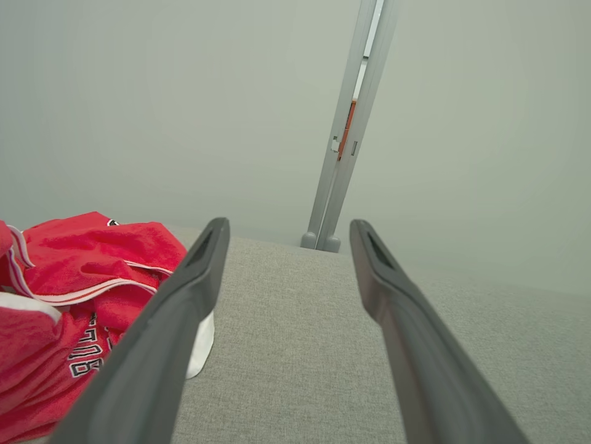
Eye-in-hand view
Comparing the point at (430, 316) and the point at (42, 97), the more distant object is the point at (42, 97).
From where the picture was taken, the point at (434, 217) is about 81.9cm away.
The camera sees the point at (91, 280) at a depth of 23.0cm.
